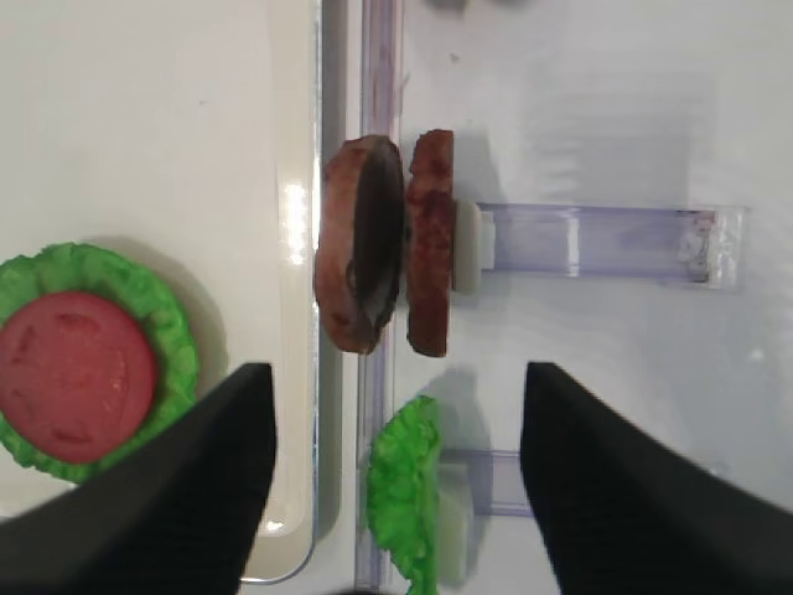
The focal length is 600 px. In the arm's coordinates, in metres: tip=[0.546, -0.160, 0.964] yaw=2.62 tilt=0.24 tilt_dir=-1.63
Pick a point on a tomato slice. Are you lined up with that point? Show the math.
Tomato slice: pixel (78, 365)
Going straight down, the gripper lands at: (424, 309)
Offset right in the image ≈ -0.166 m
Offset up in the image ≈ -0.045 m
Image right, in the arm's axes = (cos(yaw), sin(yaw)) = (cos(2.62), sin(2.62)) = (-0.867, 0.498)
Image up, in the arm's axes = (-sin(yaw), cos(yaw)) = (-0.498, -0.867)
Move = offset right × image right + offset up × image up = -0.166 × (-0.867, 0.498) + (-0.045) × (-0.498, -0.867) = (0.166, -0.044) m
New position = tip + move = (0.546, -0.160) + (0.166, -0.044) = (0.712, -0.204) m
Length of the move = √(0.166² + (-0.044)²) = 0.172 m
Lined up (within 0.02 m)? 0.172 ≥ 0.02, so no
